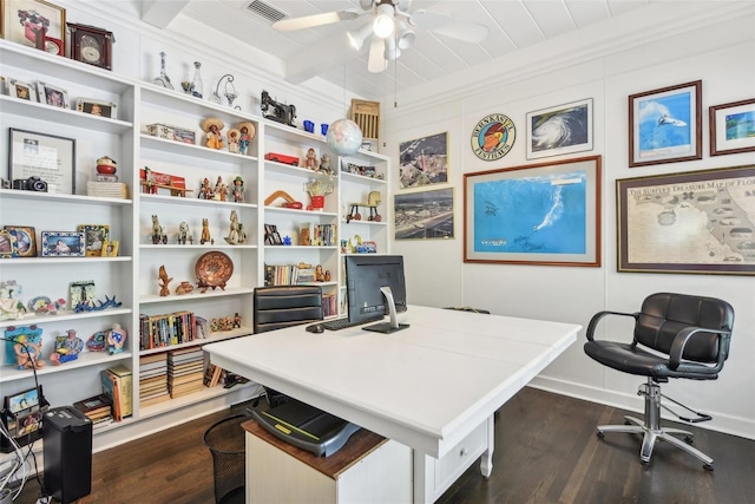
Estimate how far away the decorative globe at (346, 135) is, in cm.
273.2
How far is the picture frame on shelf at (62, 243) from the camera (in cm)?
215.6
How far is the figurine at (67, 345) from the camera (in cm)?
220.5
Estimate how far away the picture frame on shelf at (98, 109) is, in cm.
227.3
